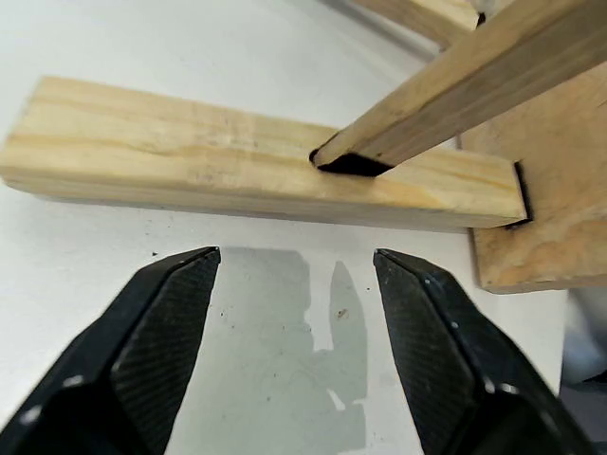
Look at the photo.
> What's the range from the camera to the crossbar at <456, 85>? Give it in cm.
6.5 cm
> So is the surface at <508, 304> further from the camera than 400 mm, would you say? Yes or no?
no
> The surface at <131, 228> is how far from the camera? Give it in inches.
4.5 in
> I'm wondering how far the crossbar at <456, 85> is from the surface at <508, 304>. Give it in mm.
170 mm
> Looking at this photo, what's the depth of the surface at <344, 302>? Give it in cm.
14.0 cm
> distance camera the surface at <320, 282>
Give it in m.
0.138 m
